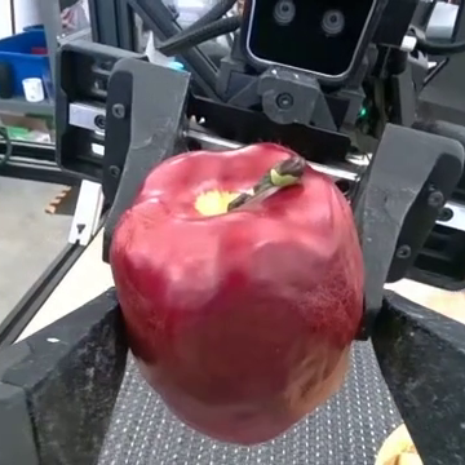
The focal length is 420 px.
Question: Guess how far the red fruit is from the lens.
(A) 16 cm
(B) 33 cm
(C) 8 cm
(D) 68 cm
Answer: (C)

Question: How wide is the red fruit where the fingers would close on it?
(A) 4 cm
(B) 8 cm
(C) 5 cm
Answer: (C)

